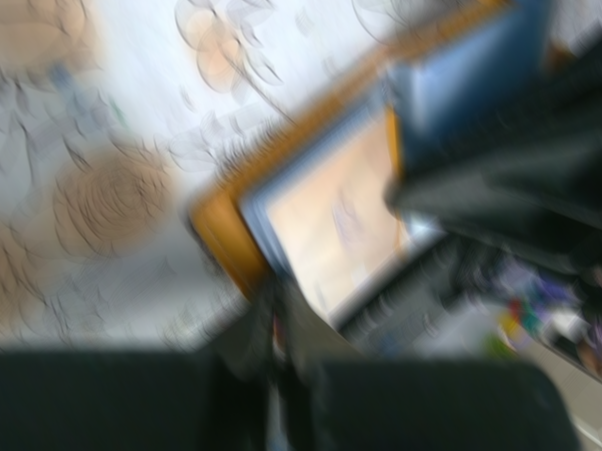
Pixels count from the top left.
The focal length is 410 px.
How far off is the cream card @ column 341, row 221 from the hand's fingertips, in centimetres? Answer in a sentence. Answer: It's 3.3 centimetres.
